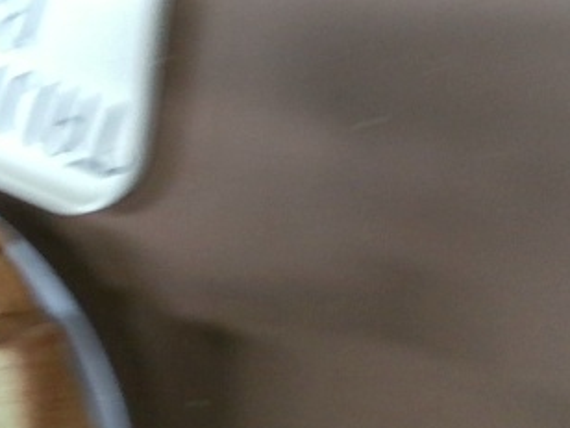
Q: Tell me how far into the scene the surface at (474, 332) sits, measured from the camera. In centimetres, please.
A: 23.8 cm.
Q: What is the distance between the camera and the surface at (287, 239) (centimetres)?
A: 25.9 cm.
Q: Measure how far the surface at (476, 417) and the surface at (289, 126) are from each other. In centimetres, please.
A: 11.7 cm.
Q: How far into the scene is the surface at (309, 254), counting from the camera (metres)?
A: 0.257 m.
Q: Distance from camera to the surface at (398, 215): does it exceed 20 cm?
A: Yep.
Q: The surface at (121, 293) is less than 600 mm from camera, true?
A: Yep.
